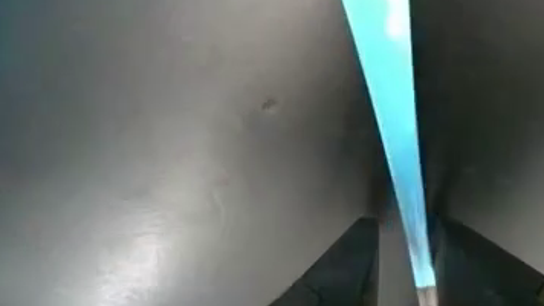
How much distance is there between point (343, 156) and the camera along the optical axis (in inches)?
4.57

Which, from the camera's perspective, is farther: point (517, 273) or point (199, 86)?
point (199, 86)

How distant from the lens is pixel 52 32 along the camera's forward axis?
0.12 meters

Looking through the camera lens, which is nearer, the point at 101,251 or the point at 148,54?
the point at 148,54

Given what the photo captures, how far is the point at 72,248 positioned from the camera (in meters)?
0.14

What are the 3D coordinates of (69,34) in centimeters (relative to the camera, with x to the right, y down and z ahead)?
(-4.5, -2.7, 12.0)

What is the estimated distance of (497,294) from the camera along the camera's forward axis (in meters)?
0.07

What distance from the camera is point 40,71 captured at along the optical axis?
125 mm

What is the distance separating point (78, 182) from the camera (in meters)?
0.14

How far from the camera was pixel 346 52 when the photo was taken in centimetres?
10.6

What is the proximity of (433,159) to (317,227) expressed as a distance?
34 millimetres

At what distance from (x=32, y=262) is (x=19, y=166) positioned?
3.0 cm

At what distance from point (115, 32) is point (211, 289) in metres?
0.07

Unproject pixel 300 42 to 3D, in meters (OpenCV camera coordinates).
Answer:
(0.006, -0.024, 0.108)

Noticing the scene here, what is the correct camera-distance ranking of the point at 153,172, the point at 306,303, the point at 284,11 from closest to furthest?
the point at 306,303 → the point at 284,11 → the point at 153,172

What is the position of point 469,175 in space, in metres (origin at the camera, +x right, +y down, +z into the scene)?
(0.047, 0.005, 0.112)

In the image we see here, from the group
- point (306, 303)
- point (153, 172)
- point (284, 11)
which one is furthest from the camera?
point (153, 172)

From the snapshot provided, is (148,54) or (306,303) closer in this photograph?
(306,303)

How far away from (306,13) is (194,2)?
2.4cm

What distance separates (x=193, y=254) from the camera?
0.447ft

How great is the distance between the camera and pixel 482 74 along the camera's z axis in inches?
4.10

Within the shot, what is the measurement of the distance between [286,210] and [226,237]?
1.8cm

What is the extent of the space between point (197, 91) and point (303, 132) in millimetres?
26
